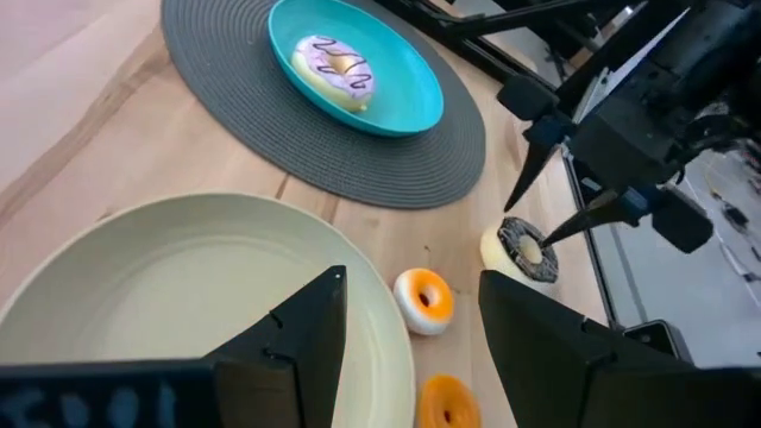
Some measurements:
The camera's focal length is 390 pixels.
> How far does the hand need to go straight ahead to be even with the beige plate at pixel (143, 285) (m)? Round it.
0.08 m forward.
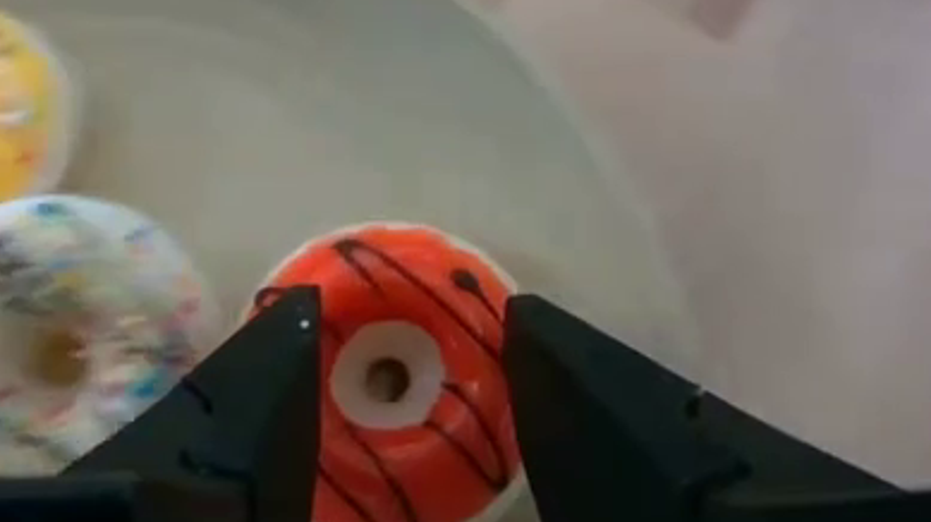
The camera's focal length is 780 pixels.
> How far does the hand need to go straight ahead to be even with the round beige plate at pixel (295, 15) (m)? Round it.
0.06 m forward.
